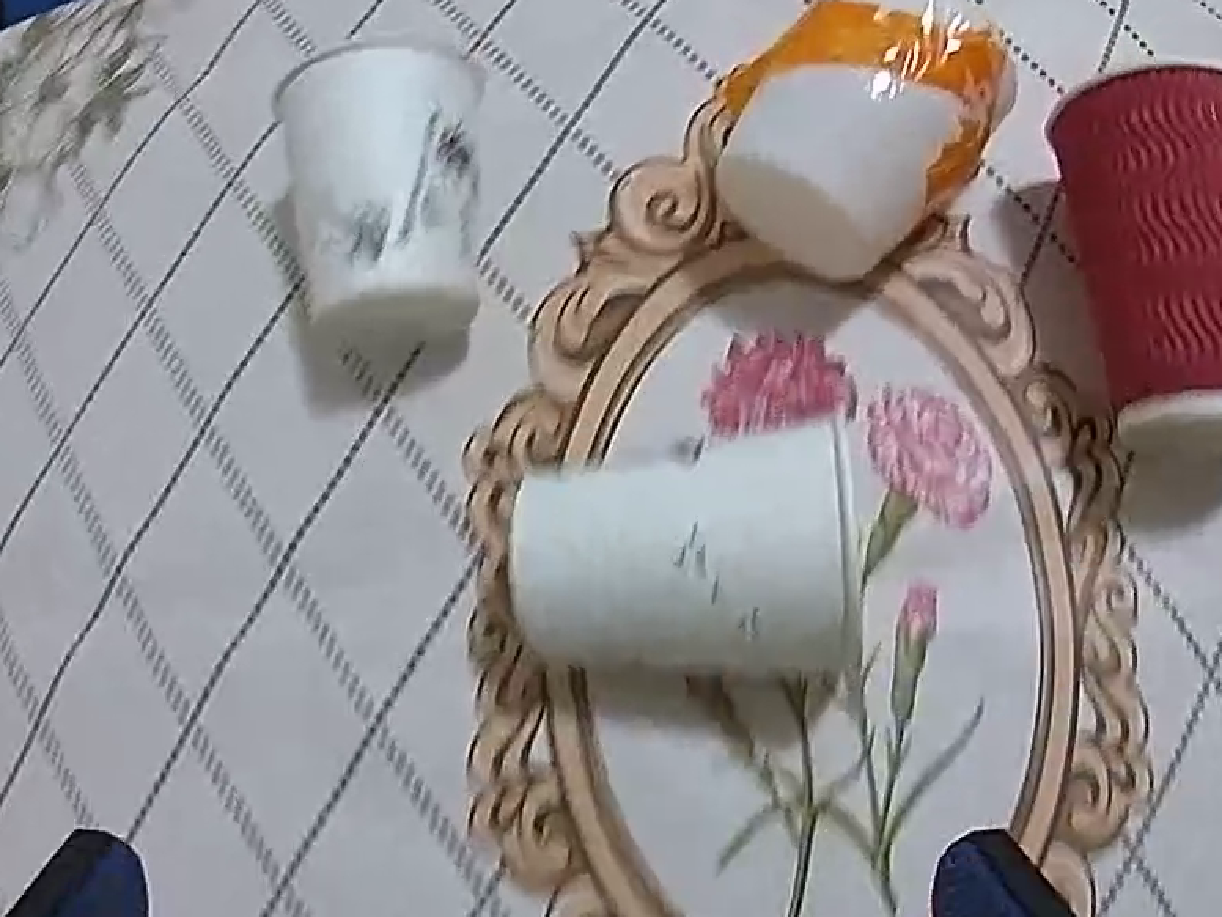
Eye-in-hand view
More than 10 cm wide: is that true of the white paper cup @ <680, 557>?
No.
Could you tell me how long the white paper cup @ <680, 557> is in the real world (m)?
Lengthwise, the white paper cup @ <680, 557> comes in at around 0.088 m.
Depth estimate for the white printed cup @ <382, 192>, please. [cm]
From where the picture was taken, the white printed cup @ <382, 192> is about 27.1 cm away.
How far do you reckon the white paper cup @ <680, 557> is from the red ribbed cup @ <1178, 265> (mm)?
The red ribbed cup @ <1178, 265> lies at a distance from the white paper cup @ <680, 557> of about 168 mm.
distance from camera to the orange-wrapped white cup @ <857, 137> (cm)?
The orange-wrapped white cup @ <857, 137> sits 24.3 cm from the camera.
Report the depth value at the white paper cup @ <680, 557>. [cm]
The range from the camera to the white paper cup @ <680, 557> is 22.8 cm.
